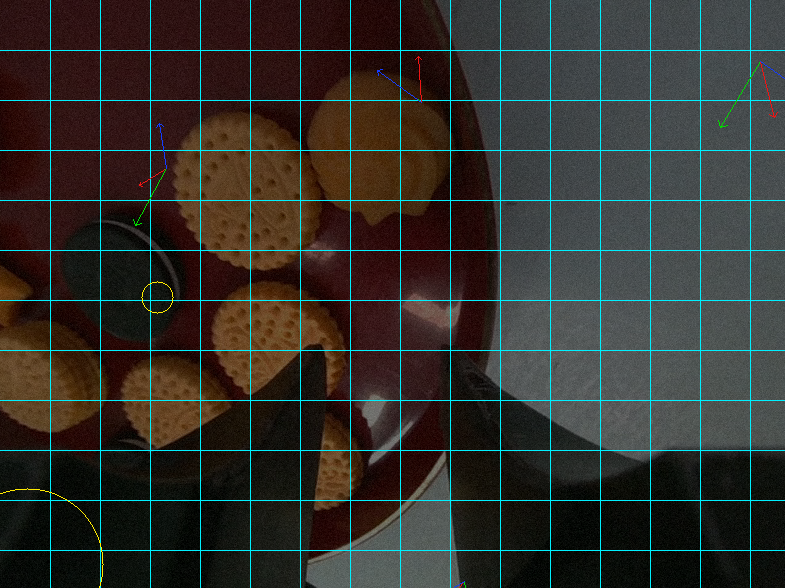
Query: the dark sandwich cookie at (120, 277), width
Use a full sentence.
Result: Edge to edge, the dark sandwich cookie at (120, 277) spans 0.043 m.
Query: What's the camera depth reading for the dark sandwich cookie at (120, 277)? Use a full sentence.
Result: The range from the camera to the dark sandwich cookie at (120, 277) is 0.182 m.
